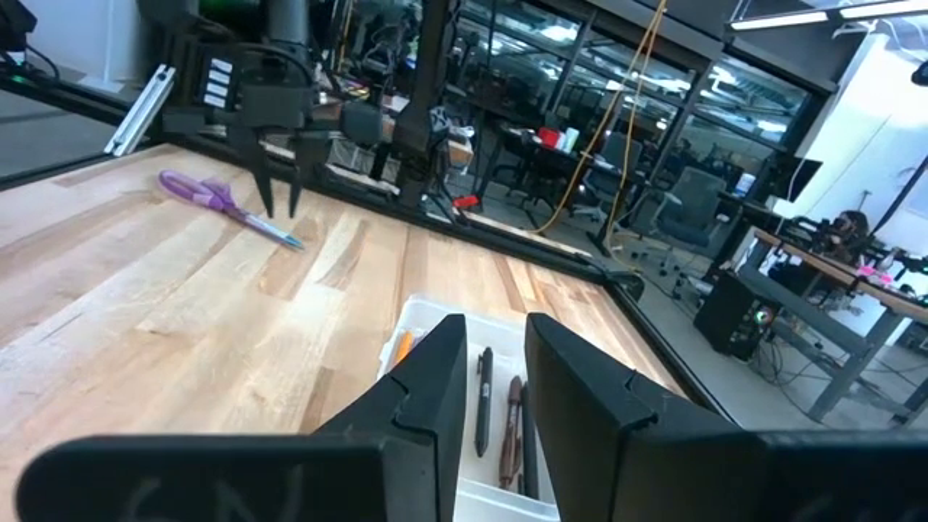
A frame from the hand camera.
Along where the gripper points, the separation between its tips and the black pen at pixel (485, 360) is 11 in.
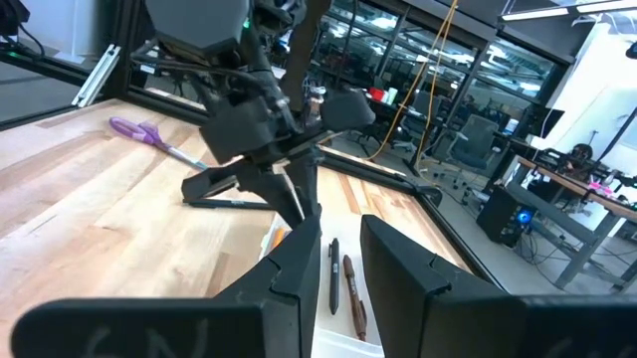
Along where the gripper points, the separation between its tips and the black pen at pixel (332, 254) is 11 in.
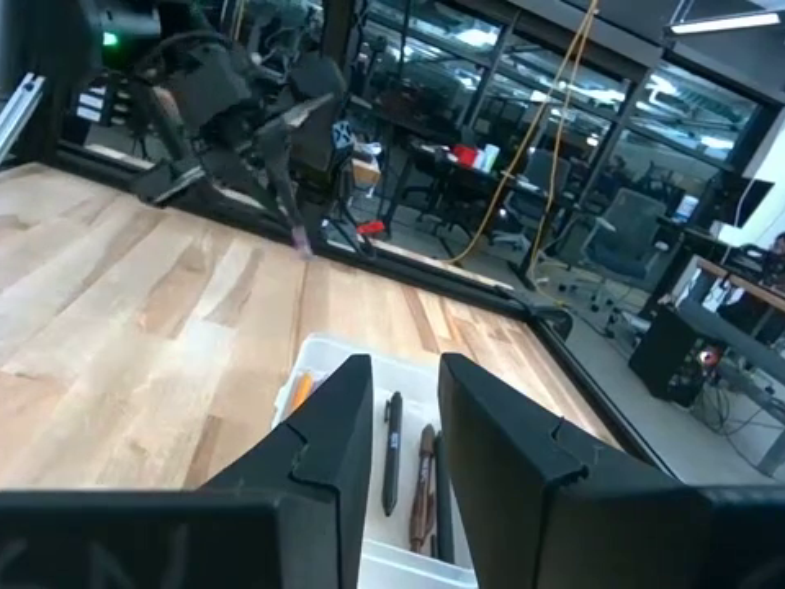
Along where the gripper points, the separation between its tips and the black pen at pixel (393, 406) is 11 in.
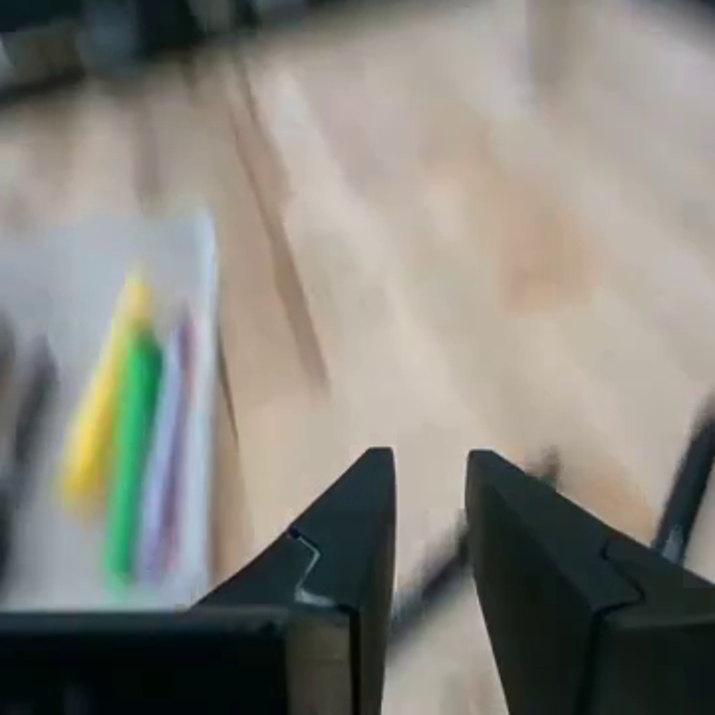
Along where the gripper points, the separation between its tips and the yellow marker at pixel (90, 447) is 6 in.
